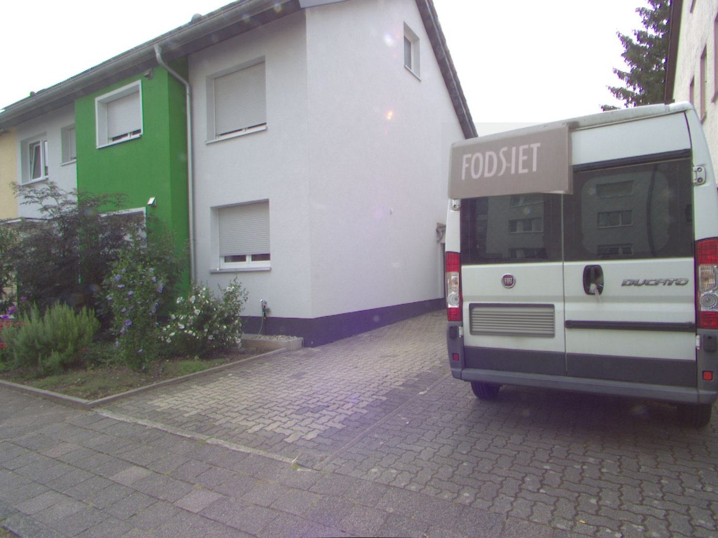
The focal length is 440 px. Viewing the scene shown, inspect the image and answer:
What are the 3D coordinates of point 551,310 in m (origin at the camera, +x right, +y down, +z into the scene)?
(1.54, 0.32, 3.51)

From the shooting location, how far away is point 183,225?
9.43 m

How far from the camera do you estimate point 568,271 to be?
11.3 feet

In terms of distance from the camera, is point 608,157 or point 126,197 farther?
point 126,197

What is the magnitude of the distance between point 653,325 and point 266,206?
7162 millimetres

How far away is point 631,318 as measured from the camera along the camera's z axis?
3264mm

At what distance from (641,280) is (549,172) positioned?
1.06 metres

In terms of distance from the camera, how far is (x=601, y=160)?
11.2 feet

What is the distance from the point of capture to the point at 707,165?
119 inches

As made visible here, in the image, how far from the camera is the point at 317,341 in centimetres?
810

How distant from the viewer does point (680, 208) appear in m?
3.12

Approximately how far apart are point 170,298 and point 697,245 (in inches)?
294

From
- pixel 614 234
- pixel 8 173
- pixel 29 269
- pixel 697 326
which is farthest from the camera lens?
pixel 8 173

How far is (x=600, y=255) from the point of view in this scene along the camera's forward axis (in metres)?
3.37

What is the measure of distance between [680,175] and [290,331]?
651 centimetres

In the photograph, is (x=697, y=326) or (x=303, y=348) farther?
(x=303, y=348)

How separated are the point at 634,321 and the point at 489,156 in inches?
67.9

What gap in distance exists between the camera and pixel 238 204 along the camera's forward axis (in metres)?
9.14

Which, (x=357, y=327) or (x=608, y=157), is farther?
(x=357, y=327)

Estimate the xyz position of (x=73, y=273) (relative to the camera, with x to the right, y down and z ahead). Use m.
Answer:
(-5.32, 0.08, 8.23)

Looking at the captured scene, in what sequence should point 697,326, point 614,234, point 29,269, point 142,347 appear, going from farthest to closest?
point 29,269
point 142,347
point 614,234
point 697,326

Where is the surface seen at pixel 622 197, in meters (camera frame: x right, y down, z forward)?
(1.96, -0.51, 3.28)

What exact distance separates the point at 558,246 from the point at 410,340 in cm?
537
